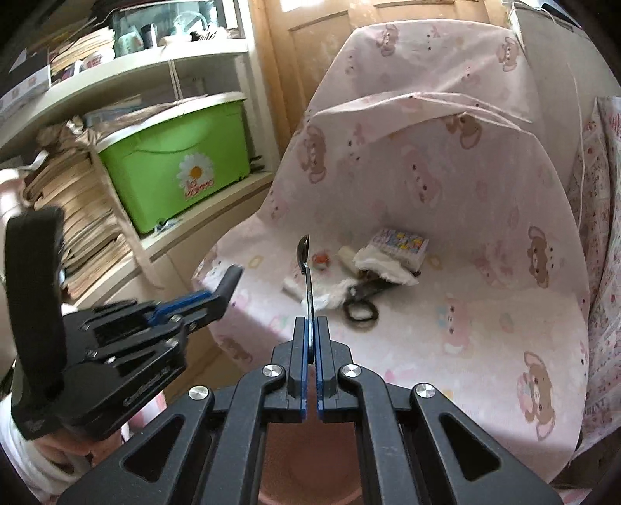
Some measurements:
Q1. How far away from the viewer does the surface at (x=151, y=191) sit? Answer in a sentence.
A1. It's about 0.461 m away.

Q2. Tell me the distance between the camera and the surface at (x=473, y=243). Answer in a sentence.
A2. It's 0.274 m away.

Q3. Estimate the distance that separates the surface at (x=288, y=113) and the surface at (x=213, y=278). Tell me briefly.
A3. About 0.692 m apart.

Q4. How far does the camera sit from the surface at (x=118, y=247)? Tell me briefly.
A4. Roughly 0.422 m.

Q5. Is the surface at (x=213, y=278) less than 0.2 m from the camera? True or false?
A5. False.

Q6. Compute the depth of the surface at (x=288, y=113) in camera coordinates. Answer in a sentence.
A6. It's 0.744 m away.

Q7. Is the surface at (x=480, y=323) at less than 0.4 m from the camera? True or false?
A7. True.

